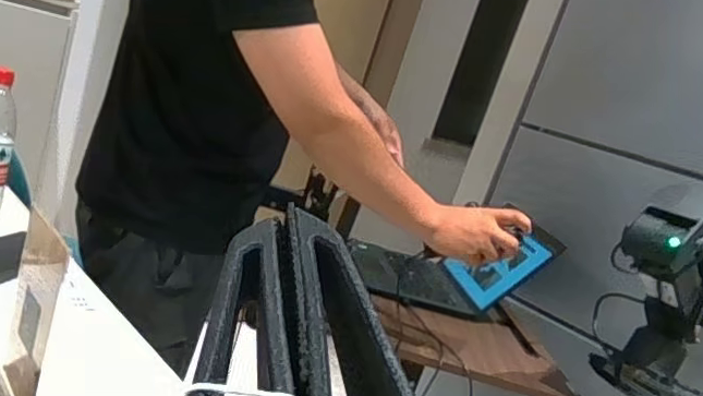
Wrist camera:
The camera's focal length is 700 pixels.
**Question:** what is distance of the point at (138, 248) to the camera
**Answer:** about 99.2 centimeters

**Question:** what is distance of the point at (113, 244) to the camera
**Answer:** about 100.0 centimeters

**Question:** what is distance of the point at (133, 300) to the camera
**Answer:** about 99.9 centimeters

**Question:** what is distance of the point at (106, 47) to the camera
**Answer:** about 228.3 centimeters

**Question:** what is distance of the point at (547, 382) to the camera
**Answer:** about 108.4 centimeters

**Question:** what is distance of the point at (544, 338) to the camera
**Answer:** about 144.1 centimeters

